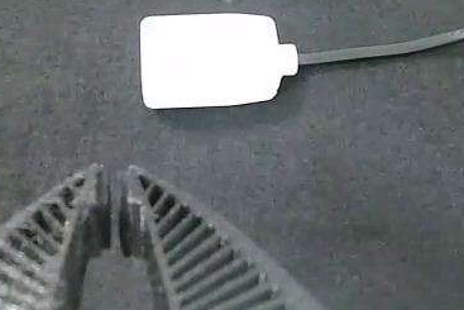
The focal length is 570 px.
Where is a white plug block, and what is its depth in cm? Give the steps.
Pixel: (200, 60)
Endpoints: (142, 62), (297, 56)
Size in the image = √((297 − 142)² + (62 − 56)²) = 155 px
True size ≈ 5.4 cm
Distance = focal length × true size ÷ size in the image = 570 × 5.4 ÷ 155 = 19.9 cm
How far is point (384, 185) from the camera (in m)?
0.18
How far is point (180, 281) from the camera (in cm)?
9.7
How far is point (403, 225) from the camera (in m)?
0.18
